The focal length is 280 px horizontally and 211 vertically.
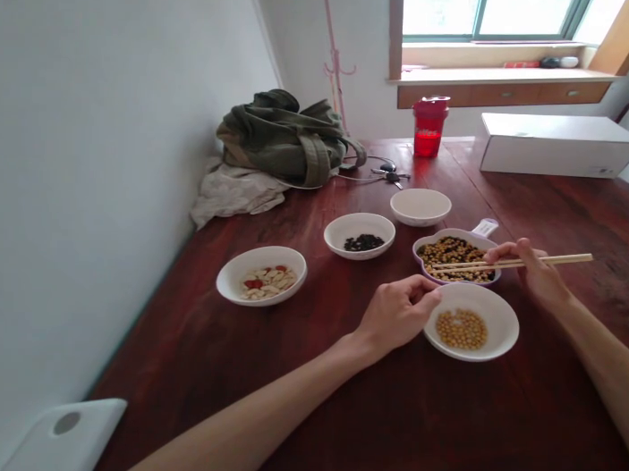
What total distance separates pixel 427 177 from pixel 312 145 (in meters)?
0.31

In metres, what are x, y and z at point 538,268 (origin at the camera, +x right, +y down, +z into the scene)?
(0.278, 0.058, 0.306)

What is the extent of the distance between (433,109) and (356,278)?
0.59 metres

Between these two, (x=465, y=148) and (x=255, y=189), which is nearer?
(x=255, y=189)

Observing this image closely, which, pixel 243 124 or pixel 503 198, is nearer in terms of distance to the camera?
pixel 503 198

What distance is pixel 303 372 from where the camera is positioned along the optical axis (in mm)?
328

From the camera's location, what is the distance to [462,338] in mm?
349

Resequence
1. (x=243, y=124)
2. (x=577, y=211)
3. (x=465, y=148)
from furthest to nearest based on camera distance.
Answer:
1. (x=465, y=148)
2. (x=243, y=124)
3. (x=577, y=211)

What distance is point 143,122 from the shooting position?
1.809ft

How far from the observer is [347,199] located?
648 millimetres

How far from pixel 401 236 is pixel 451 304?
7.46 inches

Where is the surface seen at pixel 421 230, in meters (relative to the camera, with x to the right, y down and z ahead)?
(0.210, -0.012, 0.529)

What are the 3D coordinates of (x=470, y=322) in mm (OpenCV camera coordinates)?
(211, 158, 362)

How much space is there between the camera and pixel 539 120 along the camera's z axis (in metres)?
0.61

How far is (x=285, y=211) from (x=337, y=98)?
1.29 meters

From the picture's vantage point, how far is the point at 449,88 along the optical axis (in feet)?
5.18

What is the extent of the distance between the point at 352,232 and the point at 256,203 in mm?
234

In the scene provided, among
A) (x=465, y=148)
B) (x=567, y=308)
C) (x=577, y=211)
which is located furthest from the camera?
(x=465, y=148)

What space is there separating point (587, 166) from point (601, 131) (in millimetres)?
120

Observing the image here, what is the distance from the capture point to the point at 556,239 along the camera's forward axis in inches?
17.32

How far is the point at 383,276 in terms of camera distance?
0.47 m

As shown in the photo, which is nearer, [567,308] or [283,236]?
[567,308]

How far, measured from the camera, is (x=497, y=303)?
335mm
